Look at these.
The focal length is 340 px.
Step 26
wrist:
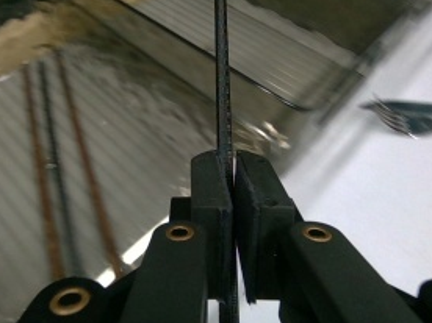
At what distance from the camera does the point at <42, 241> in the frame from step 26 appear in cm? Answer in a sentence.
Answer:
The point at <42, 241> in the frame from step 26 has a depth from the camera of 21.0 centimeters.
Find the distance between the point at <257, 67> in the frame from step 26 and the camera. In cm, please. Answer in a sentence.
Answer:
Along the camera's viewing axis, the point at <257, 67> in the frame from step 26 is 31.4 centimeters out.
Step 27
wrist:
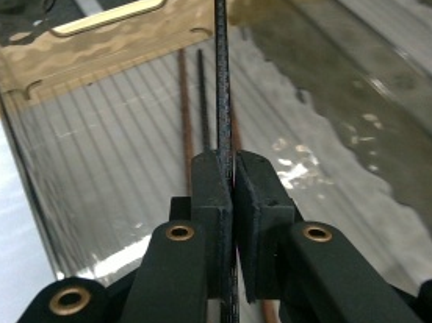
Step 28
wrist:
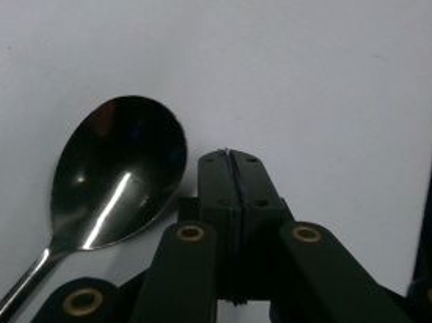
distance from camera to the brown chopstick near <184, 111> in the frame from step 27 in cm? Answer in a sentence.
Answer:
The z-distance from the camera to the brown chopstick near <184, 111> in the frame from step 27 is 23.3 centimeters.
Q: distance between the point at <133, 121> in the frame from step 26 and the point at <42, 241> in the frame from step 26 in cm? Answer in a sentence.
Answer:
The Euclidean distance from the point at <133, 121> in the frame from step 26 to the point at <42, 241> in the frame from step 26 measures 11.0 centimeters.
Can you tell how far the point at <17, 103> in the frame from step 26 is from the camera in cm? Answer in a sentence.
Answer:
From where the picture was taken, the point at <17, 103> in the frame from step 26 is about 26.8 centimeters away.
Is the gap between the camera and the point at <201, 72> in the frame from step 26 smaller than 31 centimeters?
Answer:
Yes
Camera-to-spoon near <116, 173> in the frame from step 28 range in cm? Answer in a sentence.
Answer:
The estimated depth of the spoon near <116, 173> in the frame from step 28 from the camera is 9.0 centimeters.
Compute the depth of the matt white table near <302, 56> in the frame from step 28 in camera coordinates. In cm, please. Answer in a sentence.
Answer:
In camera coordinates, the matt white table near <302, 56> in the frame from step 28 has a depth of 14.5 centimeters.
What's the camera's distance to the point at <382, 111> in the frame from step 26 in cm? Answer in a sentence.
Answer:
The range from the camera to the point at <382, 111> in the frame from step 26 is 29.2 centimeters.
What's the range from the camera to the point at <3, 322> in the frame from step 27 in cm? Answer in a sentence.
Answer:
Along the camera's viewing axis, the point at <3, 322> in the frame from step 27 is 16.3 centimeters out.
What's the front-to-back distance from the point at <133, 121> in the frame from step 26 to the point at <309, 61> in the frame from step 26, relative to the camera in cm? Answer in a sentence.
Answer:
The point at <309, 61> in the frame from step 26 is more remote from the camera than the point at <133, 121> in the frame from step 26 by 5.7 centimeters.
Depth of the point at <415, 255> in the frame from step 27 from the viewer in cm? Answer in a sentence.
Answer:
The distance from the camera to the point at <415, 255> in the frame from step 27 is 19.8 centimeters.
